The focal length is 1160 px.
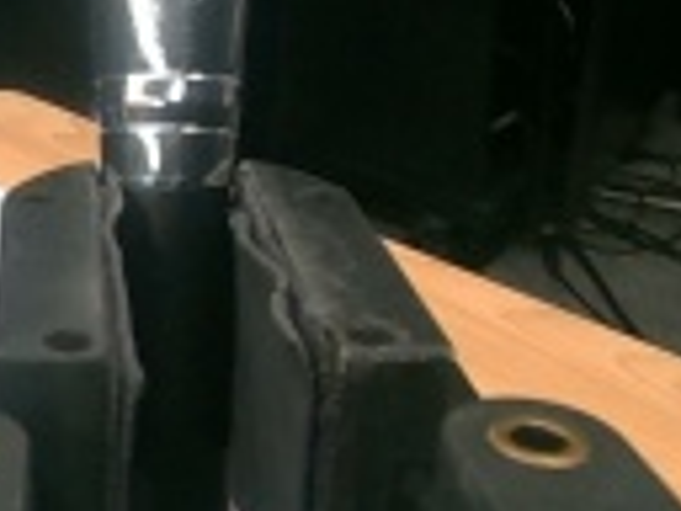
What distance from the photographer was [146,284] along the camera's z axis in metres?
0.092

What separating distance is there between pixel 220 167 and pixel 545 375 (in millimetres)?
342

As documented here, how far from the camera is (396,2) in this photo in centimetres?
162.0

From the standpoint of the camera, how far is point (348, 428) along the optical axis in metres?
0.076

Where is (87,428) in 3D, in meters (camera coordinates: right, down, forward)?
(-0.016, 0.011, 0.071)

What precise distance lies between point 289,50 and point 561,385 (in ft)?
4.416

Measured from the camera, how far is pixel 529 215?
1796mm

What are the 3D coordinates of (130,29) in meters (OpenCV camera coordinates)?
(-0.016, -0.018, 0.088)

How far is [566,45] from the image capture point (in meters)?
1.678

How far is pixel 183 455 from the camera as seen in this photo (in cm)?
9.3

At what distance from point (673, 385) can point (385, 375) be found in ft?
1.193

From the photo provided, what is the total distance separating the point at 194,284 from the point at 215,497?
18mm

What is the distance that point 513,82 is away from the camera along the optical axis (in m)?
1.727

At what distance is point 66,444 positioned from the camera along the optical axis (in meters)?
0.071

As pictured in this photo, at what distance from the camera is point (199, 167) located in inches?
3.56

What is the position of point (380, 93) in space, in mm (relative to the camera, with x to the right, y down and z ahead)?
(50, -231, 1692)
